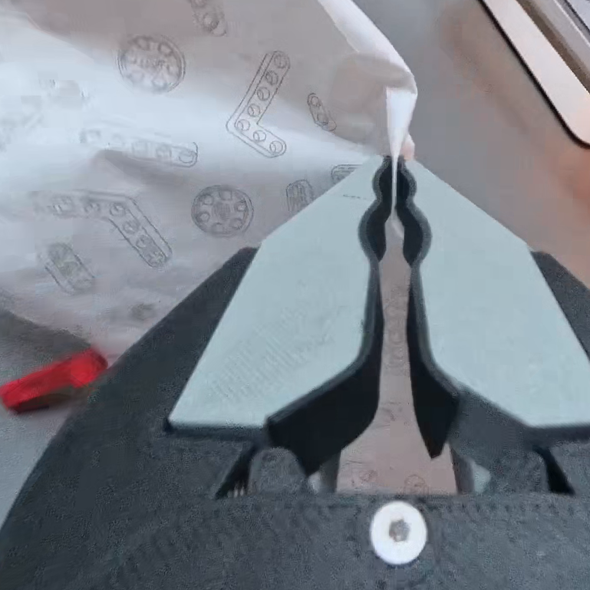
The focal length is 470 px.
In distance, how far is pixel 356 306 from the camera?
0.08 meters

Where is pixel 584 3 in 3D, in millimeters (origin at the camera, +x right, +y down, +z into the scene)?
(166, -167, 220)

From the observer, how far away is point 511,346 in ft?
0.24

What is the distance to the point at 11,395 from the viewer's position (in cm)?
19.9

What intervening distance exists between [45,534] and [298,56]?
119 mm

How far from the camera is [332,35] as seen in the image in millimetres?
126

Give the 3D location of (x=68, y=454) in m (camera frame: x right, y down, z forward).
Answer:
(-0.027, 0.019, 0.073)

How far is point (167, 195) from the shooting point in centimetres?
14.6

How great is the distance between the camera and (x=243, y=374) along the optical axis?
3.04 inches

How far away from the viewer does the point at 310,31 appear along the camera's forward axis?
0.13 m

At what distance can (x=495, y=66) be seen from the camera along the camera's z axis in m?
0.30

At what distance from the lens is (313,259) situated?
0.311 ft

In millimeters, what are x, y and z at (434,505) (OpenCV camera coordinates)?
(16, 22, 55)
